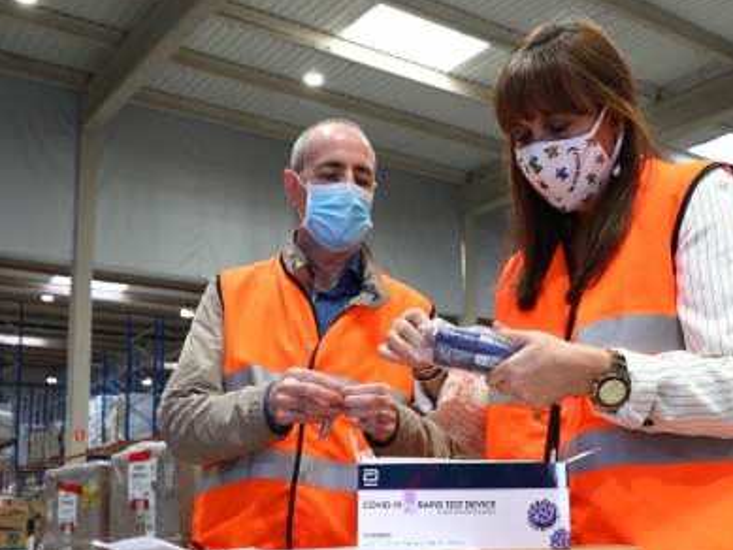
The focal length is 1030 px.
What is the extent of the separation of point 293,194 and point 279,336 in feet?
1.81

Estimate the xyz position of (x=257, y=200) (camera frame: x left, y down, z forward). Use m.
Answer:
(1.15, -0.79, 11.00)

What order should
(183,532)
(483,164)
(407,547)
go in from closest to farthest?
(407,547), (183,532), (483,164)

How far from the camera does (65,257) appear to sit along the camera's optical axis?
31.9 feet

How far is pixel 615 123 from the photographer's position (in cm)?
156

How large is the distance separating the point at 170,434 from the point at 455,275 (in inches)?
394

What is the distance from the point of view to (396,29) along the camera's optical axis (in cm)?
886

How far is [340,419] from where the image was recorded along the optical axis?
245cm

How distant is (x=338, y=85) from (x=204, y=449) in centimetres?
804

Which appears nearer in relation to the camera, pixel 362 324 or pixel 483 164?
pixel 362 324

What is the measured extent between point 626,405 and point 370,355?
4.31 ft

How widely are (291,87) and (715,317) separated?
29.3 feet

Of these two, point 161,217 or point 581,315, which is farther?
point 161,217

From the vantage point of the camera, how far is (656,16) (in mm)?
8541

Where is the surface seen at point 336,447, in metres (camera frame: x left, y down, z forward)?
(0.07, 0.40, 2.41)

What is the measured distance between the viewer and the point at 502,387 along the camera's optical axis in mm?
1260

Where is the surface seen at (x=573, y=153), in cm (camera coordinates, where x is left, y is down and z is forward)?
(-31, -18, 154)

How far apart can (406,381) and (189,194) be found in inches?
328

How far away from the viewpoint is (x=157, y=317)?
595 inches

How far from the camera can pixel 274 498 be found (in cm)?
232

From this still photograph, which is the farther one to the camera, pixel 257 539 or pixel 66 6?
pixel 66 6

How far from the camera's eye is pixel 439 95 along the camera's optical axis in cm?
1027

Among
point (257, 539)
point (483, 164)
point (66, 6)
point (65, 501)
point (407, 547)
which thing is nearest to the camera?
point (407, 547)
